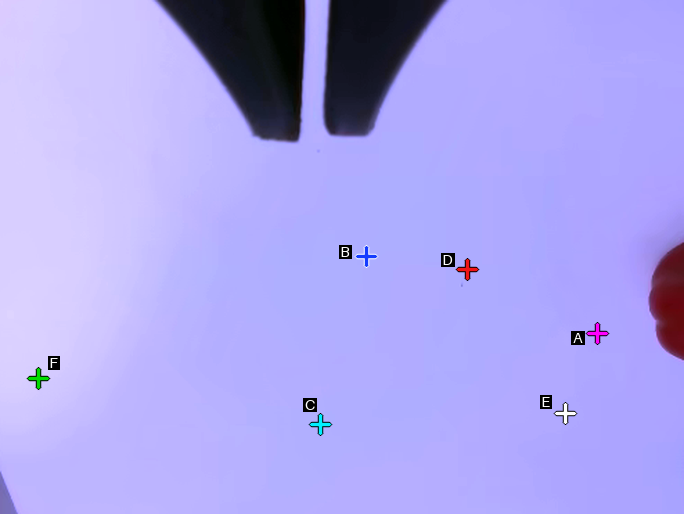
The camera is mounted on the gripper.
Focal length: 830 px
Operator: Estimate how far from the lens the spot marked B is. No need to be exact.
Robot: 0.45 meters
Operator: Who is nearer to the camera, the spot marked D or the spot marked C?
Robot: The spot marked D
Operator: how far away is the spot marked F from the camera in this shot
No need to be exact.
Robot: 0.50 meters
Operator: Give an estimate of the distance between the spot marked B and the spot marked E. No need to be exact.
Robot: 0.18 meters
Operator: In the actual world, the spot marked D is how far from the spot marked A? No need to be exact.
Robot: 0.09 meters
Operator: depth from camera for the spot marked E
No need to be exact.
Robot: 0.52 meters
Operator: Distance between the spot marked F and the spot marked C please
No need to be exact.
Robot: 0.18 meters
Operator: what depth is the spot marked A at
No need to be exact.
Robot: 0.48 meters
